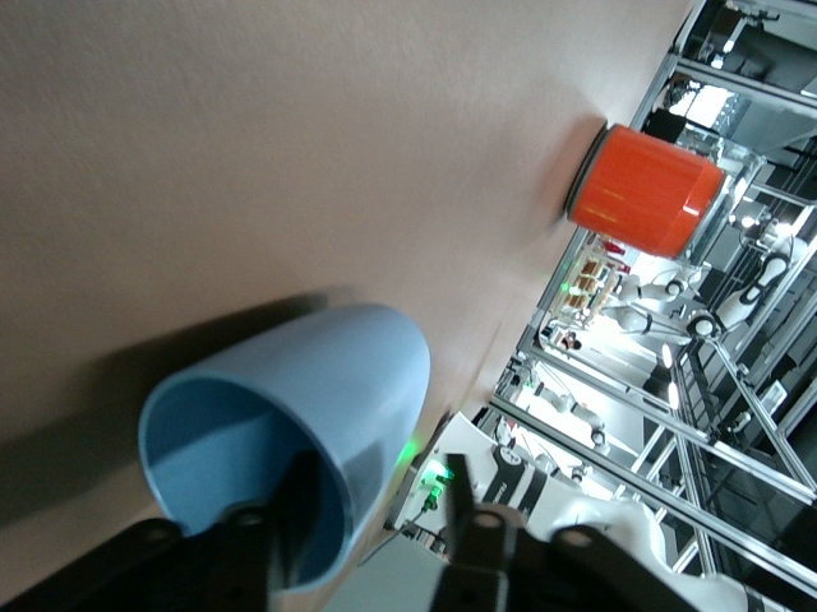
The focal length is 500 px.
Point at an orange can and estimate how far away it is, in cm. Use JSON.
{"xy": [642, 191], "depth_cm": 78.8}
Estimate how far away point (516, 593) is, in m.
0.103
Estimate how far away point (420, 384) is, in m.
0.196
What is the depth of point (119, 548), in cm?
10.3
